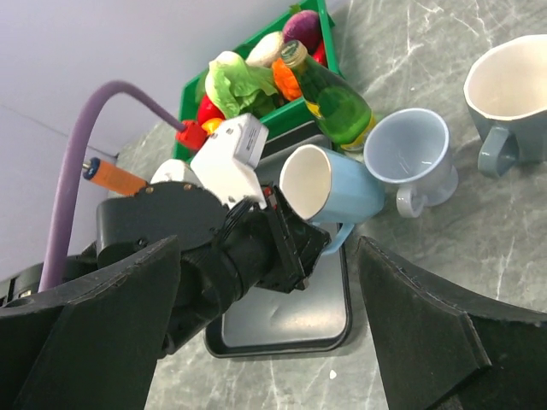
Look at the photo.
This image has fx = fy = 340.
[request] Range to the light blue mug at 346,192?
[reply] 13.5 in
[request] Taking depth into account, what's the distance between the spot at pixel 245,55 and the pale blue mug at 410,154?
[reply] 18.2 in
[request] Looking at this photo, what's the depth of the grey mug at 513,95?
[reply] 12.5 in
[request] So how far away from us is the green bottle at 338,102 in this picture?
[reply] 16.0 in
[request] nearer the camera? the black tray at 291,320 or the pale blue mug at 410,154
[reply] the pale blue mug
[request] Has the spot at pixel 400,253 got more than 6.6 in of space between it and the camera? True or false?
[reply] true
